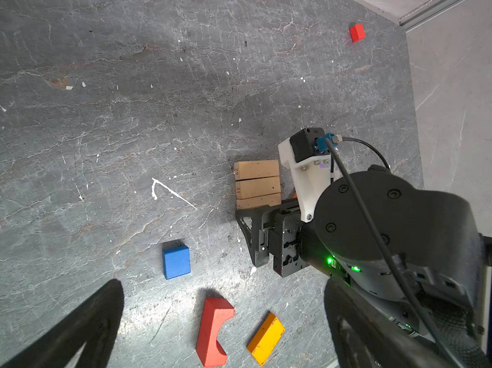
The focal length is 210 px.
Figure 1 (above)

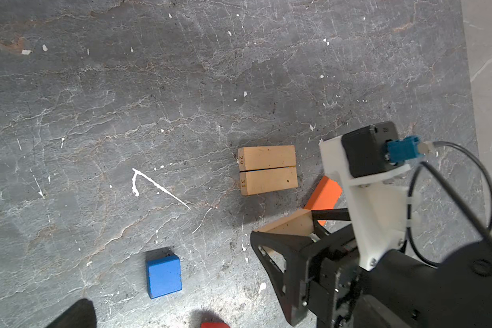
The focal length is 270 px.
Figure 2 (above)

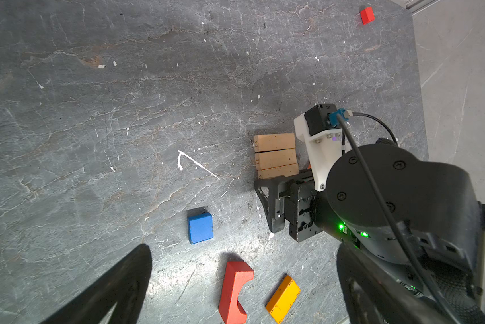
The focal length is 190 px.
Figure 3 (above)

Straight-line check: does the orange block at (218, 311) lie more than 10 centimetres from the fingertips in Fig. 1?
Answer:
Yes.
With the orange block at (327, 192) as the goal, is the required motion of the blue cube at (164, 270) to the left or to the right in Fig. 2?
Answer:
right
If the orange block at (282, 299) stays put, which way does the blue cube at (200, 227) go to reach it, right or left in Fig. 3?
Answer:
right
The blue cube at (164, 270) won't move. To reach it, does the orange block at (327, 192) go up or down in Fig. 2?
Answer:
down
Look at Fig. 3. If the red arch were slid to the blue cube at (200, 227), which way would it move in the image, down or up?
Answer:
up
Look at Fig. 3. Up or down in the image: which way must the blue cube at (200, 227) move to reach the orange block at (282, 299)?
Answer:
down
